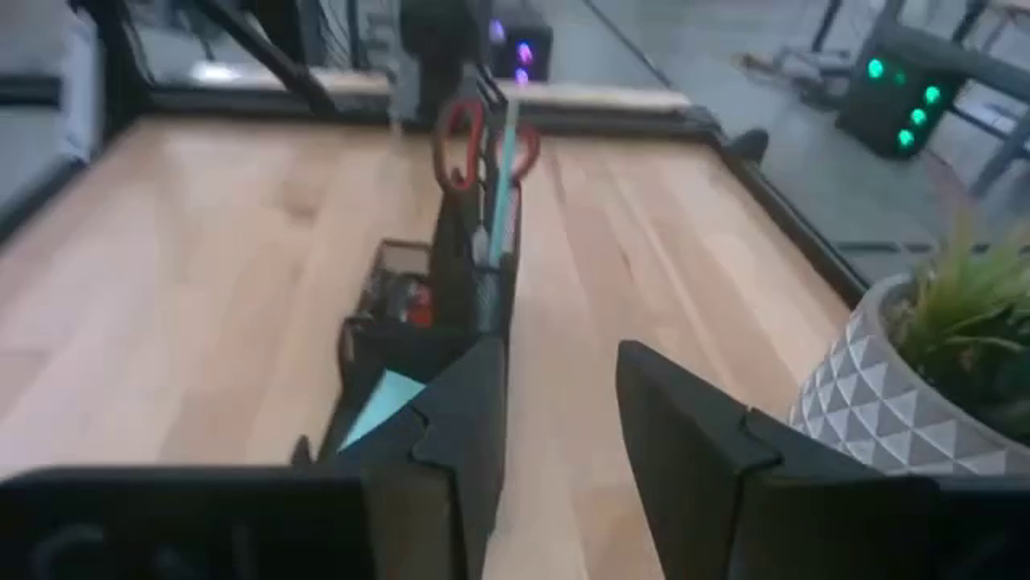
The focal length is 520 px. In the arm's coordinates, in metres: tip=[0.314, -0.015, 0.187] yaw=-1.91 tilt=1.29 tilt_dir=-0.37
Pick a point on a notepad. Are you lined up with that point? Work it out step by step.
Notepad: at (398, 389)
Where the gripper would land if lowered straight down: below the picture
Gap right in the picture ≈ -0.067 m
Gap up in the picture ≈ 0.149 m
Picture right, in the arm's axes = (cos(yaw), sin(yaw)) = (cos(-1.91), sin(-1.91)) = (-0.333, -0.943)
Picture up, in the arm's axes = (-sin(yaw), cos(yaw)) = (0.943, -0.333)
Move = gap right × picture right + gap up × picture up = -0.067 × (-0.333, -0.943) + 0.149 × (0.943, -0.333) = (0.163, 0.014) m
New position = tip + move = (0.314, -0.015) + (0.163, 0.014) = (0.477, -0.001) m
Distance to move = √(0.163² + 0.014²) = 0.164 m
Lined up (within 0.02 m)? 0.164 ≥ 0.02, so no
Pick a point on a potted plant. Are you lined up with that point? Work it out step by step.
Potted plant: at (913, 401)
Where the gripper would land if lowered straight down: below the picture
Gap right in the picture ≈ 0.174 m
Gap up in the picture ≈ 0.076 m
Picture right, in the arm's axes = (cos(yaw), sin(yaw)) = (cos(-1.91), sin(-1.91)) = (-0.333, -0.943)
Picture up, in the arm's axes = (-sin(yaw), cos(yaw)) = (0.943, -0.333)
Move = gap right × picture right + gap up × picture up = 0.174 × (-0.333, -0.943) + 0.076 × (0.943, -0.333) = (0.014, -0.189) m
New position = tip + move = (0.314, -0.015) + (0.014, -0.189) = (0.328, -0.204) m
Distance to move = √(0.014² + (-0.189)²) = 0.190 m
Lined up (within 0.02 m)? 0.190 ≥ 0.02, so no
